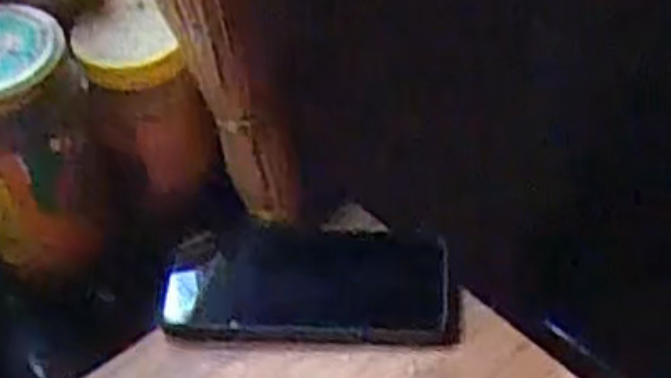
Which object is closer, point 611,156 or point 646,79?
point 646,79

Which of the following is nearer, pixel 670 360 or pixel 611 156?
pixel 611 156

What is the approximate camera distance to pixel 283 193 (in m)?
0.650

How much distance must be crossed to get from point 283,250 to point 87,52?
0.522 ft

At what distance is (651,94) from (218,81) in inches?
10.30

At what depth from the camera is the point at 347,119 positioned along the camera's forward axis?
62.9 centimetres

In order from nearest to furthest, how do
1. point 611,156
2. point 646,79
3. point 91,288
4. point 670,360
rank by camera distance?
point 646,79, point 611,156, point 670,360, point 91,288

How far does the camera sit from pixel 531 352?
58.8 centimetres

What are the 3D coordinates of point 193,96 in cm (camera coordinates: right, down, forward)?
(-8.2, -5.4, 62.3)

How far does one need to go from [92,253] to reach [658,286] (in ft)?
1.056

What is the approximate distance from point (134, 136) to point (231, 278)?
0.338 ft

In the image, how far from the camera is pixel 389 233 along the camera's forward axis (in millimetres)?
642

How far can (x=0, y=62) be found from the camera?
22.32 inches

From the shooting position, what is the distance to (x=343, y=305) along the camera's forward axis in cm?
59.8

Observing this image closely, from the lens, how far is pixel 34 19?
1.948 feet

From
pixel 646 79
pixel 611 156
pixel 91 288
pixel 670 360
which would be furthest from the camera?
pixel 91 288

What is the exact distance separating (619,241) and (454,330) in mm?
113

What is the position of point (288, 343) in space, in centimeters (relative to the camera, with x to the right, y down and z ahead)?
(-2.6, 8.7, 59.3)

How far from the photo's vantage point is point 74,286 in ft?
2.122

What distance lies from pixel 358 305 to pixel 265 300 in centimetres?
5.7

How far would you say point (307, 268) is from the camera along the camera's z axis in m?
0.615

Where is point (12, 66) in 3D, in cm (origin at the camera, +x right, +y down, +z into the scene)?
(-16.9, -6.4, 56.4)
